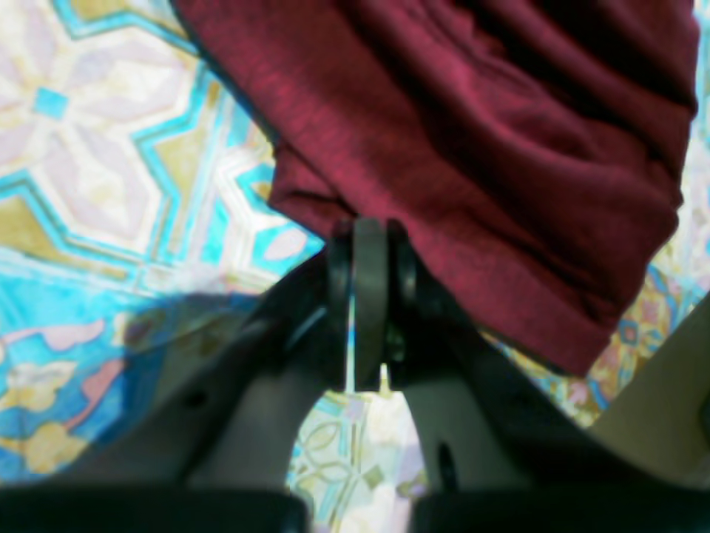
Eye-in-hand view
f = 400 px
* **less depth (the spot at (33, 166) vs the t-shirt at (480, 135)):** spot at (33, 166)
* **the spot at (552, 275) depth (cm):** 19.4
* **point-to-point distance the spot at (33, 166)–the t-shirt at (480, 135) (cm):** 15.6
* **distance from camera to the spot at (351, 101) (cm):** 15.9
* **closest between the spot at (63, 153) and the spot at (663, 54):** spot at (63, 153)
